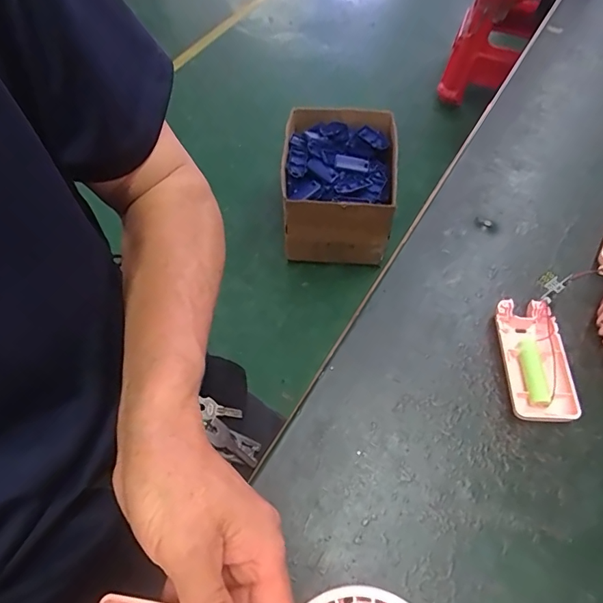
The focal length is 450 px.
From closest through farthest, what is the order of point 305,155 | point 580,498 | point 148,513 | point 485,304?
1. point 148,513
2. point 580,498
3. point 485,304
4. point 305,155

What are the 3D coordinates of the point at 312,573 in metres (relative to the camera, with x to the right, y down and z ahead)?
(0.007, 0.165, 0.273)

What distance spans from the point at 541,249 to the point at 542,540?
0.795ft

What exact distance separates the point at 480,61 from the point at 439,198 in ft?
4.582

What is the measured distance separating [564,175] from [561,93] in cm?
14.0

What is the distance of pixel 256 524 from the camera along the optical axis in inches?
9.15

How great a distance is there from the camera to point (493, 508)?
0.960 feet

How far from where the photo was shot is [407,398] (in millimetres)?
330

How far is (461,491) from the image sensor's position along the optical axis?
29.9 centimetres

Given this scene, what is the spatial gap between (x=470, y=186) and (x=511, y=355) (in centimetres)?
18.2

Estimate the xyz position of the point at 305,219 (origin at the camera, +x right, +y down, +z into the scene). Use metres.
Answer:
(0.010, -0.212, 1.159)

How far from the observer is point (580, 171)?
0.476m

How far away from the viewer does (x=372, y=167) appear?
1.197 meters

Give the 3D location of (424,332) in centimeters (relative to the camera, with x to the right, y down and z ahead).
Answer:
(9.8, 2.5, 35.7)

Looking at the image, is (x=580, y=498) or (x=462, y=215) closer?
(x=580, y=498)

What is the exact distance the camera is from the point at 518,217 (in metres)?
0.426

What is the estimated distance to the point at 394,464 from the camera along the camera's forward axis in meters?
0.307

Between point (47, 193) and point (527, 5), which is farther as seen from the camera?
point (527, 5)

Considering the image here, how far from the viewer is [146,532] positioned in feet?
0.712

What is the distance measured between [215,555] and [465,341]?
23.9 centimetres

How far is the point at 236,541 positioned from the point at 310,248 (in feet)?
3.343

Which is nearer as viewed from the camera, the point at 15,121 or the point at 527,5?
the point at 15,121

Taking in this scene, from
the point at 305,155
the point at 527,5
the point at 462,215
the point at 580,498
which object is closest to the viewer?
the point at 580,498
